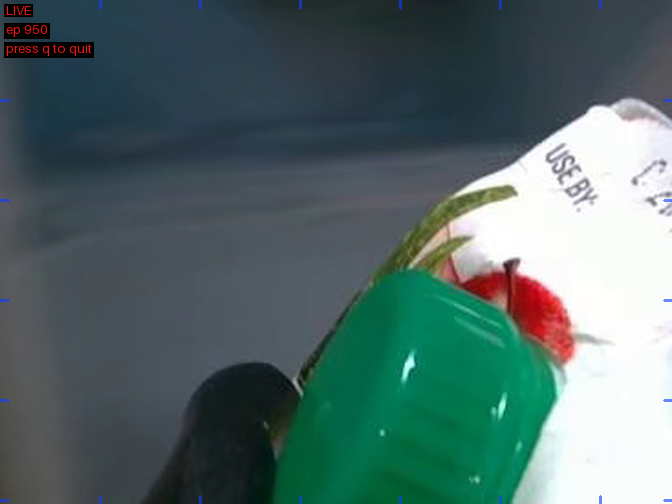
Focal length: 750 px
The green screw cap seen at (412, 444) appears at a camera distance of 5.8 cm.
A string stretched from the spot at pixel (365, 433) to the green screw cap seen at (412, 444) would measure 0.4 cm.
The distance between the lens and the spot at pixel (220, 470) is 6.4 cm.
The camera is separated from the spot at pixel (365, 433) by 5.8 cm.
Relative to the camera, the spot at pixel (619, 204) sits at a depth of 7.8 cm.
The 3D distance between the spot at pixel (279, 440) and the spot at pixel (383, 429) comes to 1.3 cm.
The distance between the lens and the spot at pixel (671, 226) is 7.4 cm.
